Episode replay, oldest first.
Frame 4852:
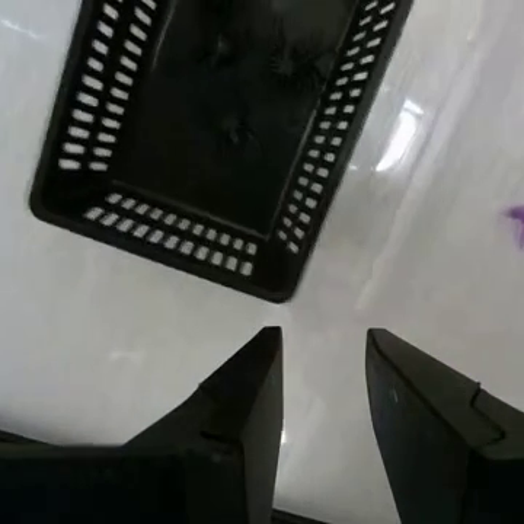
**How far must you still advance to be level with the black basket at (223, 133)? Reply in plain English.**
140 mm in the pointing direction.

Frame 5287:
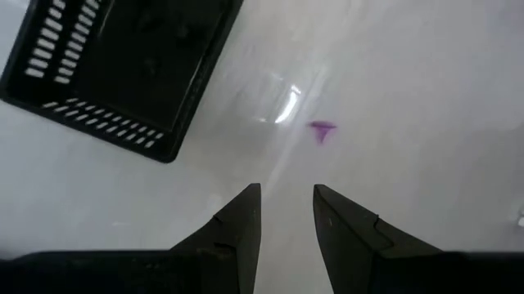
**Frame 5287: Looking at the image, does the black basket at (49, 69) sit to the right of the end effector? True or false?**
false

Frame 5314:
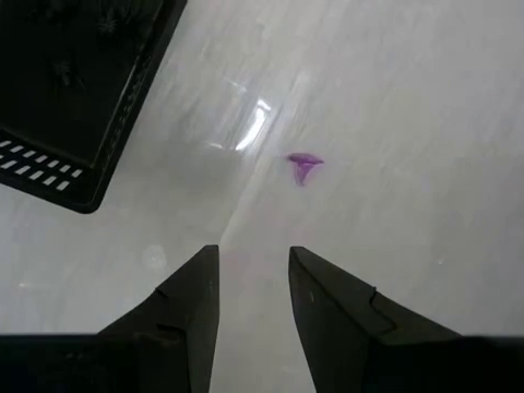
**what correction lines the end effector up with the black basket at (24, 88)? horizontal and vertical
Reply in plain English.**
The move is 126 mm to the left and 47 mm up.

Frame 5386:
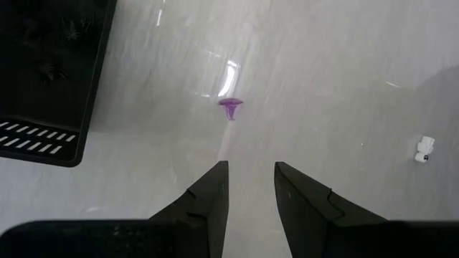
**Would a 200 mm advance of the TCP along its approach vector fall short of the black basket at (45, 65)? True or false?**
false

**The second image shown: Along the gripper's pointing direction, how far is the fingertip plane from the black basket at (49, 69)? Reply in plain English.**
Close to 95 mm.

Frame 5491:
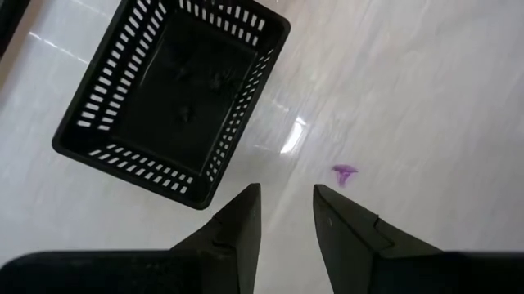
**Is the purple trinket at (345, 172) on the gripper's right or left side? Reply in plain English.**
Easy: right.

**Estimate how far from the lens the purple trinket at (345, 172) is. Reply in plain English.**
Depth: 265 mm.

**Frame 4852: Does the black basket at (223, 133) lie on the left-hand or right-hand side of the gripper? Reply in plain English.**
For the black basket at (223, 133), it's left.

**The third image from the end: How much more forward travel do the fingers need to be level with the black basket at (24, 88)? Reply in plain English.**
Approximately 117 mm.

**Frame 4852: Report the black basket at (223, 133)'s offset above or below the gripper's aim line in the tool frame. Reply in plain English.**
It's 38 mm up.

